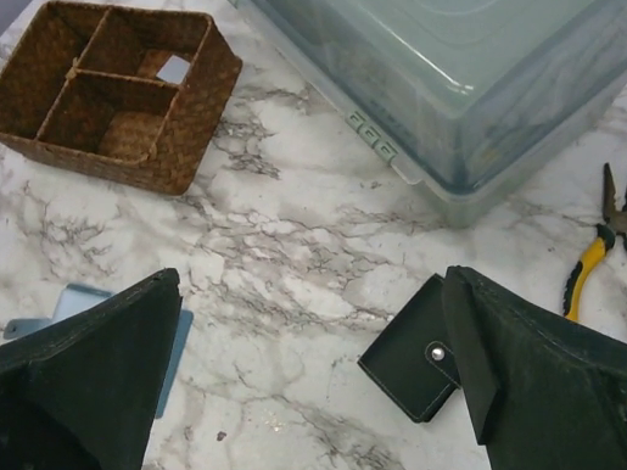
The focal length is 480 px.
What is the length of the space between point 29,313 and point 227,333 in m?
0.24

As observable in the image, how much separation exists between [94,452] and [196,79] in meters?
0.46

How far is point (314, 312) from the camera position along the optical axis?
454 mm

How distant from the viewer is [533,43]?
10.09 inches

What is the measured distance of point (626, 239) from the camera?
0.39 meters

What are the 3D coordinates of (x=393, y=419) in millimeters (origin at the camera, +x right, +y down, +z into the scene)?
(68, 156, 406)

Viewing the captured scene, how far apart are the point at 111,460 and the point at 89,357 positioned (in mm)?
26

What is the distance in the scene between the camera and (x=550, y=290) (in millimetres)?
403

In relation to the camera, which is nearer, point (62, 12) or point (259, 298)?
point (259, 298)

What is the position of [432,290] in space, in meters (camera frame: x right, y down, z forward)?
(0.103, 0.048, 0.412)

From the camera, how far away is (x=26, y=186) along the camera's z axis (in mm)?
610

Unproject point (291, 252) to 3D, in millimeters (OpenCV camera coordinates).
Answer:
(-22, 17, 481)

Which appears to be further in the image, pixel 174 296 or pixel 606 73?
pixel 606 73

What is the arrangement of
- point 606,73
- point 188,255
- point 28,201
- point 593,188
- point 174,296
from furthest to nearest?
point 28,201
point 188,255
point 593,188
point 606,73
point 174,296

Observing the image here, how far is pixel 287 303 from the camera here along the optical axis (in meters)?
0.47

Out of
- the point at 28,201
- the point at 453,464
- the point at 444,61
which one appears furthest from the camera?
the point at 28,201

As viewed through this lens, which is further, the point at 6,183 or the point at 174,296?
the point at 6,183

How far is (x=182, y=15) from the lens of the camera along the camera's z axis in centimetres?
53.2

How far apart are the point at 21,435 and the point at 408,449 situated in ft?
1.22

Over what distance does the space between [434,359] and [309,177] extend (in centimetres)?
22.5

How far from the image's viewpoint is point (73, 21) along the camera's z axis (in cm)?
61.9

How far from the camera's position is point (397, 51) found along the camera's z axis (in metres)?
0.28

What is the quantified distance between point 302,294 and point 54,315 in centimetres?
28.2
